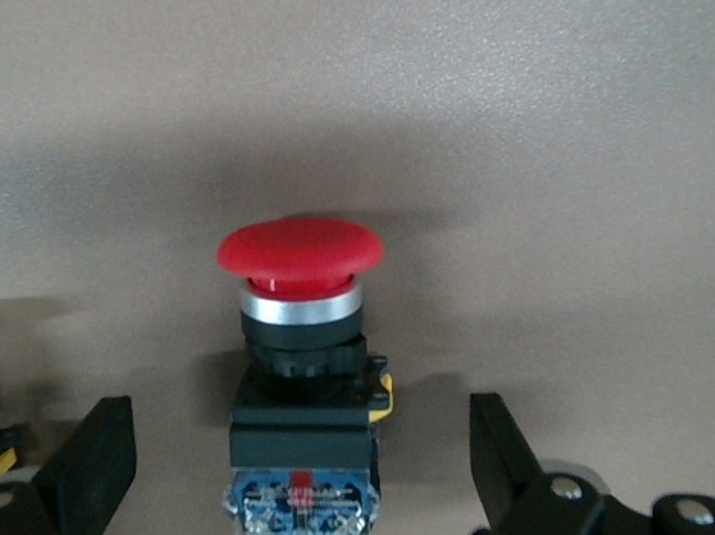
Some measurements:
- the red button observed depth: 0.139 meters
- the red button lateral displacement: 0.003 meters to the right
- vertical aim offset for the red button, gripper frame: 0.047 meters up
